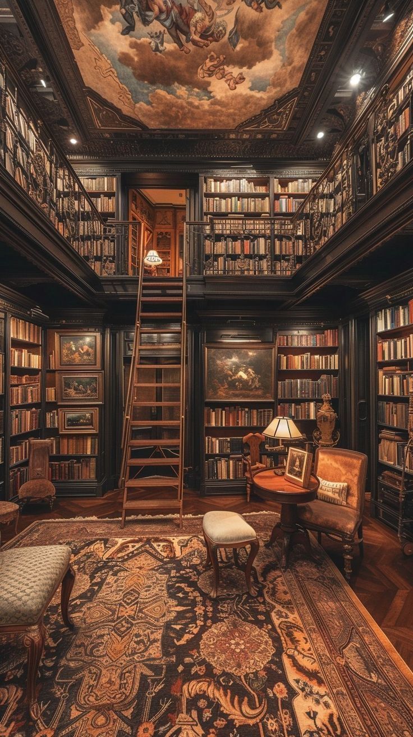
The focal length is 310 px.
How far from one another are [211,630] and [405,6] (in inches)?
222

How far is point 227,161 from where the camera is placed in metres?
5.11

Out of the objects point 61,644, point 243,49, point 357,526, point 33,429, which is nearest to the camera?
point 61,644

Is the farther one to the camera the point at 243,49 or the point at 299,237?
the point at 299,237

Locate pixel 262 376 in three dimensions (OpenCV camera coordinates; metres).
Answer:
(0.86, 0.13, 4.79)

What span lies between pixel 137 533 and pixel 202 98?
5426 millimetres

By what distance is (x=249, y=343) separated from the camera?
481 centimetres

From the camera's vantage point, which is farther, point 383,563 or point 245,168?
point 245,168

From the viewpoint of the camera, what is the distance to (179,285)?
179 inches

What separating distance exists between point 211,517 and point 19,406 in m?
3.17

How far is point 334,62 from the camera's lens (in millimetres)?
3602

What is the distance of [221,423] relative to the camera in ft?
15.6

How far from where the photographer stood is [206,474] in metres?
4.63

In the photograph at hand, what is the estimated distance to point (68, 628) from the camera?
202 cm

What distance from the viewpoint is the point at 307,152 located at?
16.5 feet

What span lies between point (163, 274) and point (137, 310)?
14.1 feet

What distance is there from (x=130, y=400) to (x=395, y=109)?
12.1 feet

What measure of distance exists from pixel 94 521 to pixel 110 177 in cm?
517

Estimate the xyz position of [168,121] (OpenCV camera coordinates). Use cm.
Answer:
(-55, -356, 450)

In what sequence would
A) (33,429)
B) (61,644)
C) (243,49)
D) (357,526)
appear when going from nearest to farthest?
(61,644)
(357,526)
(243,49)
(33,429)

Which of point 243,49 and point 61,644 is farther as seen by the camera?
point 243,49

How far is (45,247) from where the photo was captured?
280cm

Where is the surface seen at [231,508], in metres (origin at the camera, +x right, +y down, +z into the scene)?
(0.32, 1.82, 4.04)
